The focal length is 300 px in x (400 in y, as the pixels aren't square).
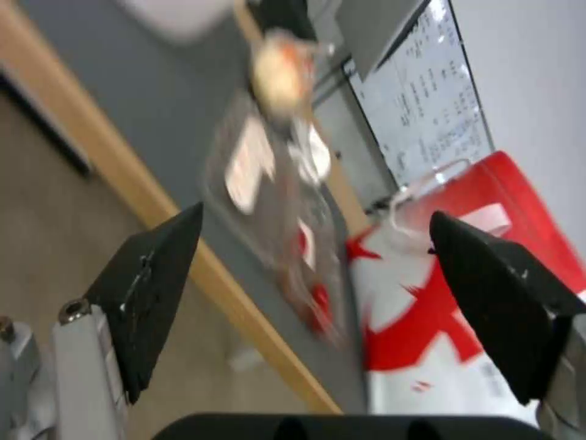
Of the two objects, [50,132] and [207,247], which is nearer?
[207,247]

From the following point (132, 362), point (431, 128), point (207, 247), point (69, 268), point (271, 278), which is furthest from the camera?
point (431, 128)

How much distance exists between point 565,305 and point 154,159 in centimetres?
21.8

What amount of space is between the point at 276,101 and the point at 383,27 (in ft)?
4.711

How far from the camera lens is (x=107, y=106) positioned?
188 millimetres

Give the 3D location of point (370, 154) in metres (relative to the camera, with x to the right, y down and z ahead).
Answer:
(0.833, -0.500, 3.115)

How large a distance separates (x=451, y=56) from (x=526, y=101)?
74.4cm

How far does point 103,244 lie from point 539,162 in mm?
3477

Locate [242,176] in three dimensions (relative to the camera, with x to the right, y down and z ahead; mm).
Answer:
(-51, -33, 311)

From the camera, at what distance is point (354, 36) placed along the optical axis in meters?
1.763

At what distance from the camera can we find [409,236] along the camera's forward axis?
46.5 cm

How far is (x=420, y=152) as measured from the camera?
2874 mm

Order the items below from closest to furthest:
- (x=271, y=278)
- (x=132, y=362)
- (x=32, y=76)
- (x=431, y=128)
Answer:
1. (x=132, y=362)
2. (x=32, y=76)
3. (x=271, y=278)
4. (x=431, y=128)

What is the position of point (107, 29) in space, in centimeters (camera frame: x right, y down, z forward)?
(-13.3, -10.2, 21.4)

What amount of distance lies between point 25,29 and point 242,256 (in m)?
0.177

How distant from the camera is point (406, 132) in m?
2.793

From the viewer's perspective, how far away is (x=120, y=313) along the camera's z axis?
0.233ft

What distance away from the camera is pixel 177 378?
111.3 centimetres

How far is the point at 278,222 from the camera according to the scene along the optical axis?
34.8cm

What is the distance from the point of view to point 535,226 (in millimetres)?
325

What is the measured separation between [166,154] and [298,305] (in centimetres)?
17.9

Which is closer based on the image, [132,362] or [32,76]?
[132,362]

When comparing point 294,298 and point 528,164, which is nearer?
point 294,298
